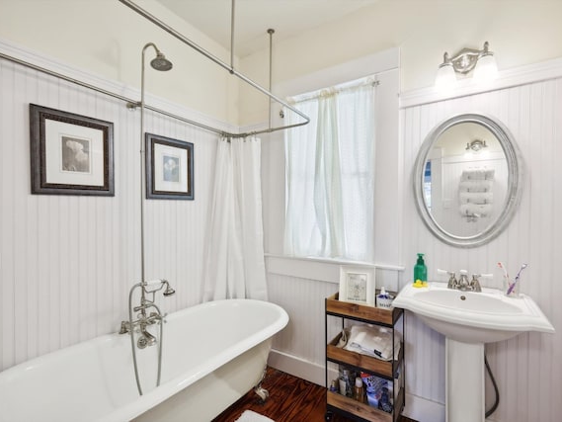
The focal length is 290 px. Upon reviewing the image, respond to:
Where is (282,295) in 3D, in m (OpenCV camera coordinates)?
(0.02, 0.72, 2.46)

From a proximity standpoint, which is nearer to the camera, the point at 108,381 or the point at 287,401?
the point at 108,381

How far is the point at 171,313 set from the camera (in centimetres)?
202

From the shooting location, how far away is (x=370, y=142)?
6.53ft

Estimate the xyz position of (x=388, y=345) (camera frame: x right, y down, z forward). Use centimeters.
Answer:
(65, 81, 173)

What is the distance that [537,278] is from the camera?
5.12ft

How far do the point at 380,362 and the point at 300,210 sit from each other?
3.87 ft

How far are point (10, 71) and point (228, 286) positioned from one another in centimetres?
187

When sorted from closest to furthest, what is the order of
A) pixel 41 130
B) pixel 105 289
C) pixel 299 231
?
pixel 41 130 < pixel 105 289 < pixel 299 231

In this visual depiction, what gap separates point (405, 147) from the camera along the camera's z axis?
1922mm

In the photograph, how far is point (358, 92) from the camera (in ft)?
6.69

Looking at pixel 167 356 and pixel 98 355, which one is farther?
pixel 167 356

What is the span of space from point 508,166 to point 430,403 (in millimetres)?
1509

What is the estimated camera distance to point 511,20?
5.30 ft

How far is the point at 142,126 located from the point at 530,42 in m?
2.25

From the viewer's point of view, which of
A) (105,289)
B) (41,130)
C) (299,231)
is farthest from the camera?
(299,231)

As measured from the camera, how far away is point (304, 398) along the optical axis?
2050mm

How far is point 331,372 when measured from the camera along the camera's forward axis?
6.96 feet

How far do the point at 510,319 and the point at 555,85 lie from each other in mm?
1245

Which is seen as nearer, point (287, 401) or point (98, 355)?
point (98, 355)

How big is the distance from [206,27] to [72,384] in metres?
2.56

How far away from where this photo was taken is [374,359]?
1.65 metres

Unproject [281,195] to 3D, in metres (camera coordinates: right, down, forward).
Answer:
(0.00, -0.14, 2.45)
